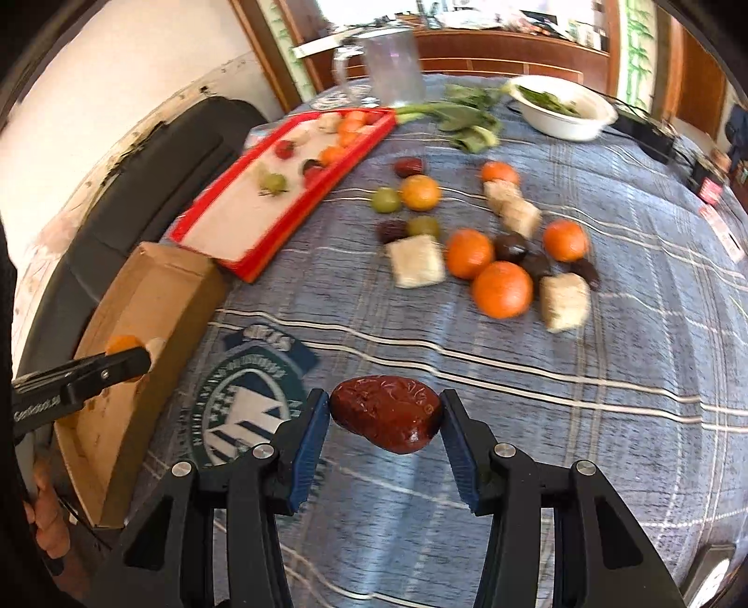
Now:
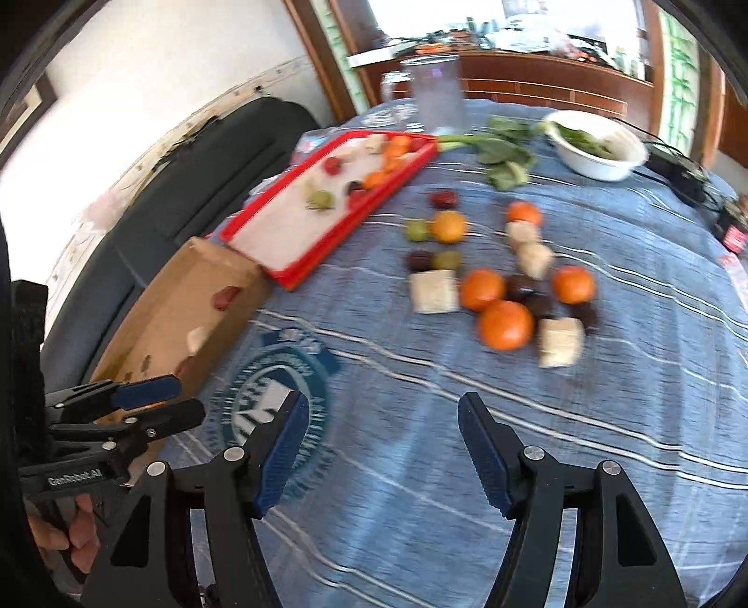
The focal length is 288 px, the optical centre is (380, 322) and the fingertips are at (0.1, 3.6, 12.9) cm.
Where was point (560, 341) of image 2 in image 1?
[567, 300]
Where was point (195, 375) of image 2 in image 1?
[156, 394]
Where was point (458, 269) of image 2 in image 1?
[438, 234]
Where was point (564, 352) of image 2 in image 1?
[572, 312]
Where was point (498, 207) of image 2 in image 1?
[469, 171]
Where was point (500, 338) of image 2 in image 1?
[499, 304]
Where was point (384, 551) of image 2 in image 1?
[407, 567]
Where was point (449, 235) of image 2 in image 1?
[422, 201]
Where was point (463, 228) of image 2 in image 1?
[436, 193]
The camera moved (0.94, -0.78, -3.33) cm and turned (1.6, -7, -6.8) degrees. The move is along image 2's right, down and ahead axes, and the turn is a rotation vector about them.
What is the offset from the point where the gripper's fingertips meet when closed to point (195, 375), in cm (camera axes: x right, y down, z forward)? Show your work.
In image 1: (156, 394)
Lens distortion: too large to triangulate
Estimated depth ≈ 24.3 cm
Right of the camera ≈ -18.7 cm
Down from the camera ≈ 5.4 cm
From the fingertips = (right, down, depth) − fingertips = (-18.7, 5.4, 24.3) − (0.1, 3.6, 12.9) = (-18.8, 1.8, 11.4) cm
Between the fingers? no
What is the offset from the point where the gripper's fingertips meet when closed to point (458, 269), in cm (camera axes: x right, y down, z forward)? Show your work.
In image 1: (438, 234)
Lens distortion: small
With the camera's turn undone = (438, 234) rotated by (-1.6, 7, 6.8) degrees = (485, 250)
Parallax in x = 485 − 458 = 27 px
Pixels from centre = 485 − 380 = 105 px
Depth = (focal length × move right − pixels from centre × move ahead) ÷ parallax = (288 × 0.94 − 105 × (-3.33)) ÷ 27 = (270.72 − (-349.65)) ÷ 27 = 620.37 ÷ 27 = 23.0 cm
Right of the camera ≈ 6.4 cm
Down from the camera ≈ -4.4 cm
From the fingertips = (right, down, depth) − fingertips = (6.4, -4.4, 23.0) − (0.1, 3.6, 12.9) = (6.3, -8.0, 10.1) cm
Between the fingers? no
